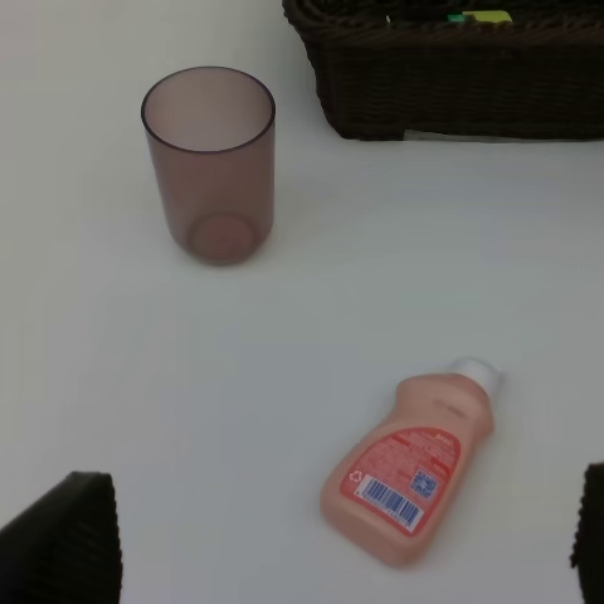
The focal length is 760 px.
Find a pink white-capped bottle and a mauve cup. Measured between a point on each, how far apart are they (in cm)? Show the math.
Pink white-capped bottle: pixel (414, 467), depth ≈ 36.2 cm
Mauve cup: pixel (209, 165), depth ≈ 38.5 cm
Gap in the image plane ≈ 17.8 cm
Depth gap = 38.5 - 36.2 = 2.3 cm
Total distance = sqrt(gap in the image plane^2 + depth gap^2) = sqrt(17.8^2 + 2.3^2) = 17.9 cm
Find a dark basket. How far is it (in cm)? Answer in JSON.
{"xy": [508, 88], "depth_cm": 48.8}
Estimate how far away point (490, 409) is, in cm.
39.3
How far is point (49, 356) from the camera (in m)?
0.422
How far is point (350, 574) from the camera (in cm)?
36.3
